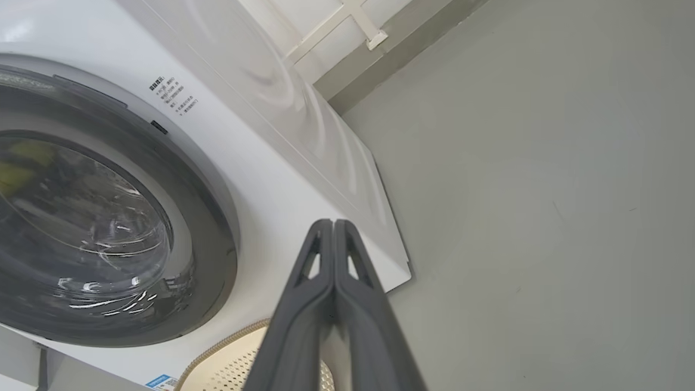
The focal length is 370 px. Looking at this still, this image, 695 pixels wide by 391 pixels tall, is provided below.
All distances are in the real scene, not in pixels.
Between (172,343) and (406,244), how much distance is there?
0.443 m

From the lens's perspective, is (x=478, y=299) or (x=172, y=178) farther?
(x=478, y=299)

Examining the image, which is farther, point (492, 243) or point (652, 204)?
point (492, 243)

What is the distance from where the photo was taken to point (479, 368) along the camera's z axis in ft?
1.541

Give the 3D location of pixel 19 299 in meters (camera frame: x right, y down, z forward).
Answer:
(-0.493, 0.159, 0.520)

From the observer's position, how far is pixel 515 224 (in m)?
0.559

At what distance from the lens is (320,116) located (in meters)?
0.668

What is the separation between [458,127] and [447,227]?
9.90 inches

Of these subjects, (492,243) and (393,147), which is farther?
(393,147)

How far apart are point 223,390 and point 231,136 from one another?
494 mm

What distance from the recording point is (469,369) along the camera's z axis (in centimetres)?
47.8

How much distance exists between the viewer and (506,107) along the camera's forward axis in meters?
0.733

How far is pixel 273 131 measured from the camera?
1.497 ft

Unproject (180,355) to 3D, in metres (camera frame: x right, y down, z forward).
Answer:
(-0.298, 0.287, 0.657)

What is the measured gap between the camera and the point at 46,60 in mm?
334

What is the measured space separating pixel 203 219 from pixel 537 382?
411mm

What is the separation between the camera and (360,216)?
54.3 centimetres
